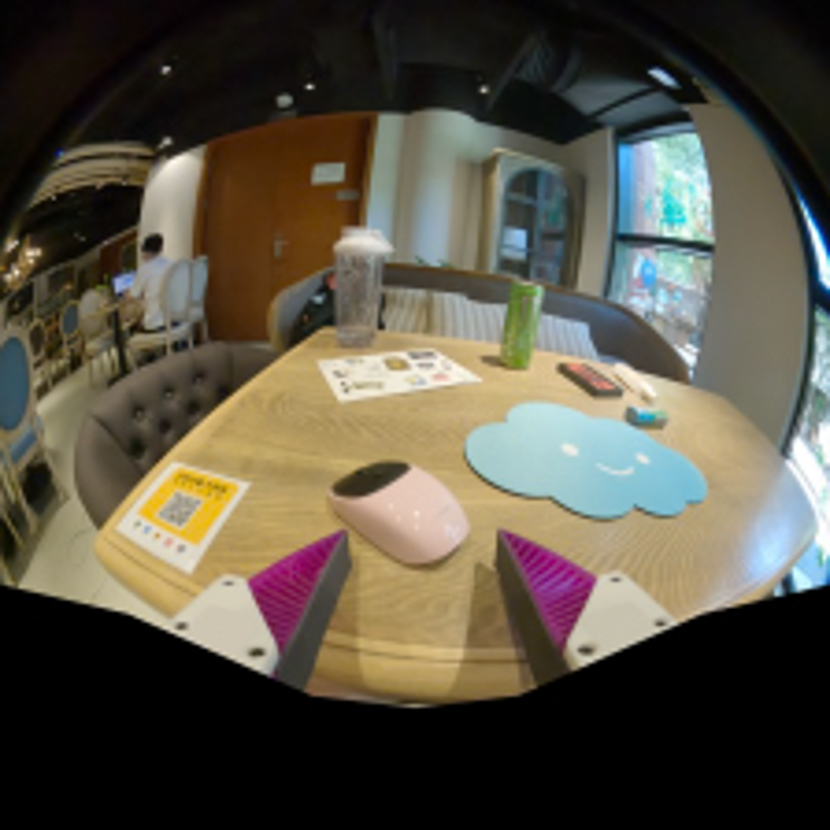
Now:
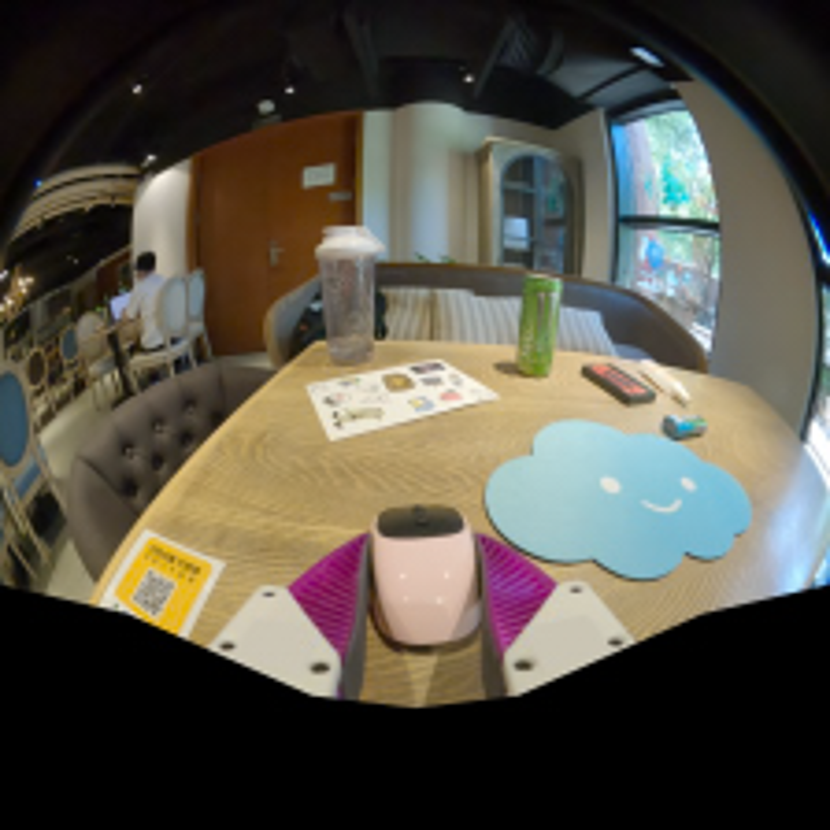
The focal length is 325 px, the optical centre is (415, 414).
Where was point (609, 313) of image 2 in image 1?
[596, 324]
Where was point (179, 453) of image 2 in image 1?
[186, 421]
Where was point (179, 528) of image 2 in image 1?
[207, 460]
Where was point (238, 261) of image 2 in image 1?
[243, 250]
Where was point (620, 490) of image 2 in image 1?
[578, 454]
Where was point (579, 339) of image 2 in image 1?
[565, 345]
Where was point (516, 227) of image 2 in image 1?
[516, 238]
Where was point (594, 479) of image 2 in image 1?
[556, 444]
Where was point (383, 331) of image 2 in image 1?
[381, 325]
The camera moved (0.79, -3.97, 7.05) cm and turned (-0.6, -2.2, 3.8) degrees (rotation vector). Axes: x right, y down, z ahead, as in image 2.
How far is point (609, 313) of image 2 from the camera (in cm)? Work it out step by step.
Same point in image 1: (596, 324)
Lens distortion: too large to triangulate
Depth ≈ 136.7 cm
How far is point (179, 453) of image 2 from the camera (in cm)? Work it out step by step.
Same point in image 1: (186, 421)
Lens distortion: too large to triangulate
Depth ≈ 55.7 cm
